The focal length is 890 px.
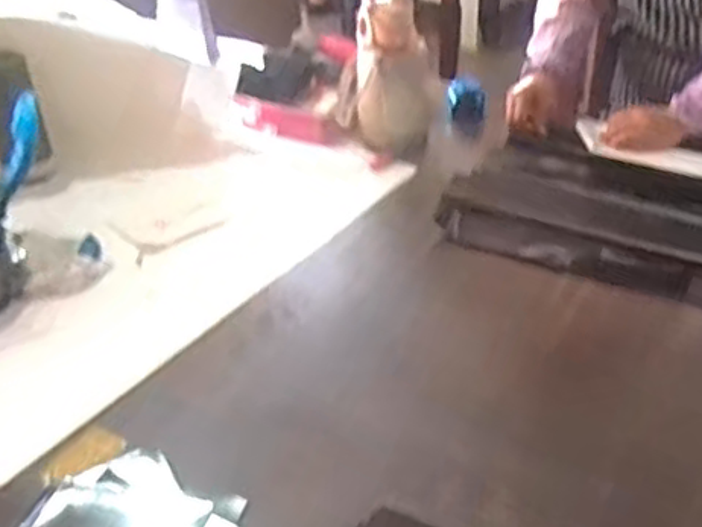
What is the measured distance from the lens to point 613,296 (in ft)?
3.464

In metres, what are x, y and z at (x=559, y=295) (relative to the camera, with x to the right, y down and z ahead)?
(0.255, 0.039, 1.064)

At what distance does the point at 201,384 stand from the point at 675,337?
52.4cm

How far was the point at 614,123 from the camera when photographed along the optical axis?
1356 mm

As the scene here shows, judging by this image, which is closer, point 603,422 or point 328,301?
point 603,422

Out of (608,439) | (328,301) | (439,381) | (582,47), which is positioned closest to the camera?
(608,439)

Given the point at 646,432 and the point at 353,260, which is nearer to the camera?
the point at 646,432

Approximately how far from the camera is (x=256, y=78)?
1510 millimetres

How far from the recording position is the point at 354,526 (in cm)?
78.0

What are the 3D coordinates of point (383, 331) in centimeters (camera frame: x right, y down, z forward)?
(3.8, 7.7, 101.0)

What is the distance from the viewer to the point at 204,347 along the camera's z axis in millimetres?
1026

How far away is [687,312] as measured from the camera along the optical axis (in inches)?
39.97

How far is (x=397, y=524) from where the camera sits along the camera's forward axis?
0.759 meters

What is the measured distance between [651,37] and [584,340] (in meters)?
0.663

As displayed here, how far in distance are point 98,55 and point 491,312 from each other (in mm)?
731

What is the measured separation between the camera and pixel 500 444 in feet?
2.796

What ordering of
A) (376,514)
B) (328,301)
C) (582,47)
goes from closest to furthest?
(376,514), (328,301), (582,47)

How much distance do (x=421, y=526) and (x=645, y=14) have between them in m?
0.983

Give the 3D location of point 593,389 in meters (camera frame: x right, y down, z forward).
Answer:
(0.254, 0.133, 0.914)

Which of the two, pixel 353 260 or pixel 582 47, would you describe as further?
pixel 582 47

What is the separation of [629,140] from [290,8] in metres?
1.740

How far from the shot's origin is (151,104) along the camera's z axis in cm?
141.1

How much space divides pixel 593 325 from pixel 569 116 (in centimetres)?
51.5
